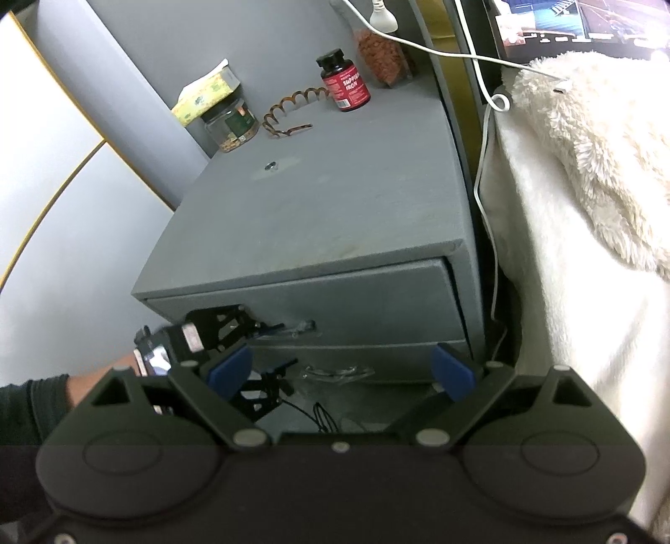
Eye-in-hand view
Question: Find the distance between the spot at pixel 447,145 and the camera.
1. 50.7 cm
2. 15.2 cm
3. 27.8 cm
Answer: 3.

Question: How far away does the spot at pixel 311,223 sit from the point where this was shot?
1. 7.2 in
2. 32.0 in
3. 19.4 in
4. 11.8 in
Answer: 4.

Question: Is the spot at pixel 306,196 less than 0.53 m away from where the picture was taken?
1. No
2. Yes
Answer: 2.

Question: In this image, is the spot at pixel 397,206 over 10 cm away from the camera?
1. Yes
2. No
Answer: 1.

